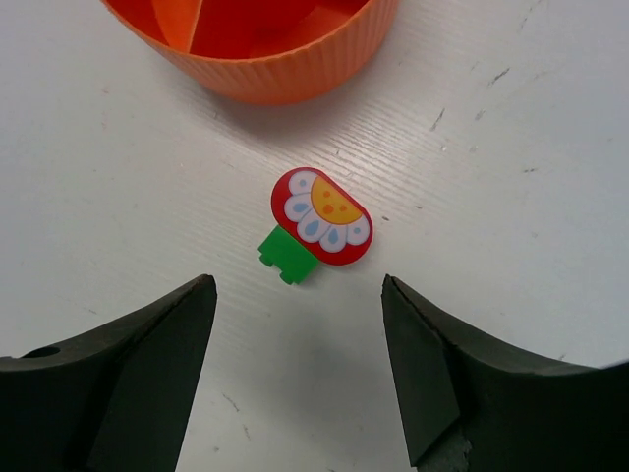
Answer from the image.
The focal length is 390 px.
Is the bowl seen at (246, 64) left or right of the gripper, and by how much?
left by 22mm

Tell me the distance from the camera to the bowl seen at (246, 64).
153mm

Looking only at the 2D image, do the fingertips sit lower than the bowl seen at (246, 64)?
yes

